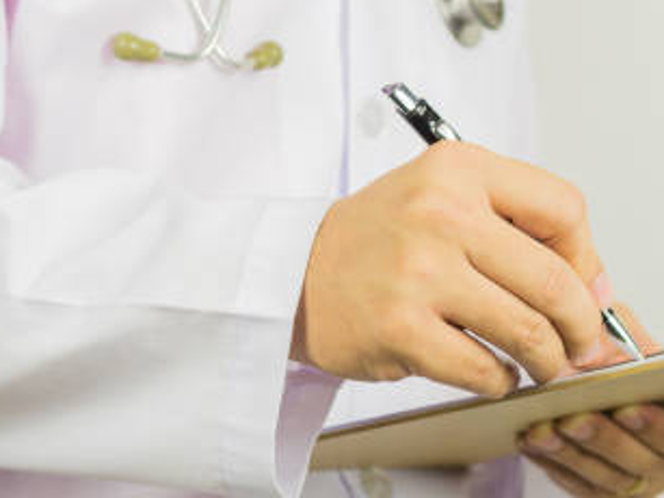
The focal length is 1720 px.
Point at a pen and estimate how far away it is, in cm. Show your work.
Position in the image: (448, 133)
Opposite edges: (392, 85), (643, 360)
Span in pixels = √((643 - 392)² + (360 - 85)²) = 372 px
True span ≈ 14.7 cm
Depth = focal length × true span / span in pixels = 1720 × 14.7 / 372 = 68.0 cm
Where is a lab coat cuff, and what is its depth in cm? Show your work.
Position in the image: (264, 367)
Opposite edges: (264, 496), (284, 202)
Span in pixels = √((284 - 264)² + (496 - 202)²) = 295 px
True span ≈ 10.4 cm
Depth = focal length × true span / span in pixels = 1720 × 10.4 / 295 = 60.6 cm
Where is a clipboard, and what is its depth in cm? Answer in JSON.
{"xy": [660, 379], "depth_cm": 67.9}
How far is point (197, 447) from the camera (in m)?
0.613
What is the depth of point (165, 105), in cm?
75.2
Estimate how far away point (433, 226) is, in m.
0.584
